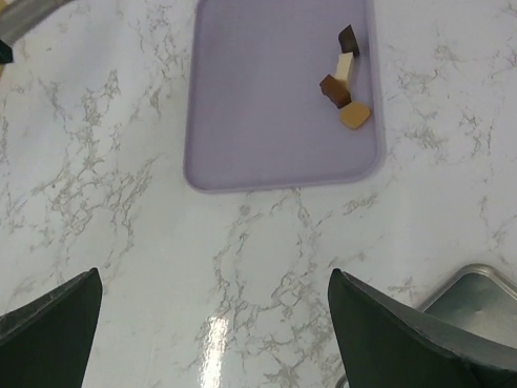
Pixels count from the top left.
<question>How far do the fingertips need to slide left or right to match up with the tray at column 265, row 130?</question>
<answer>right by 6.0 centimeters</answer>
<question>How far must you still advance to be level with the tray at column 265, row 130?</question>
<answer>roughly 31.5 centimeters</answer>
